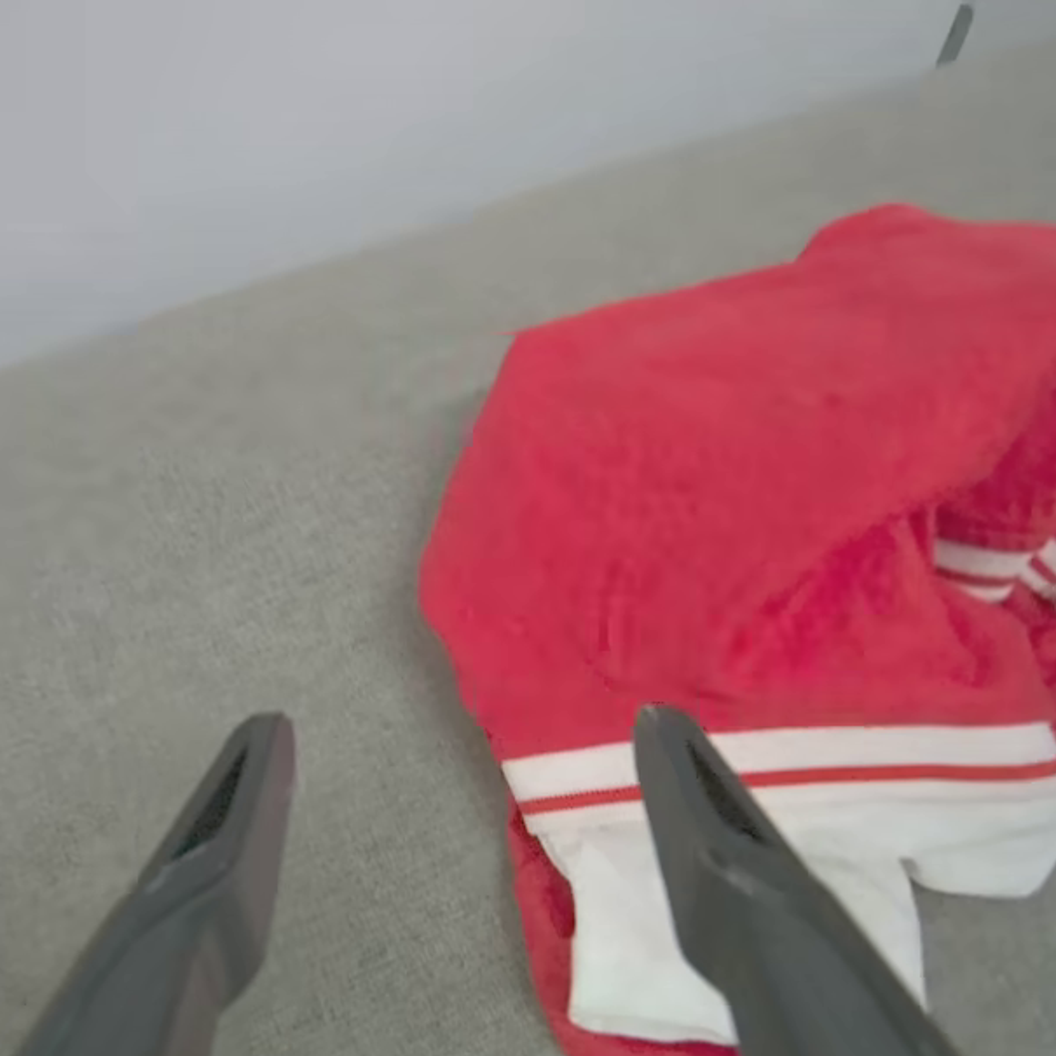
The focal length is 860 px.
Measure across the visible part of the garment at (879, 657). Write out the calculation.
True size: about 17.9 cm
Edge pixels: (743, 272), (962, 892)
Size in pixels = sqrt((962 - 743)^2 + (892 - 272)^2) = 658 px
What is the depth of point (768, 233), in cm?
35.3
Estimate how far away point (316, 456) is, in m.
0.302
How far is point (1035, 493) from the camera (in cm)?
22.2
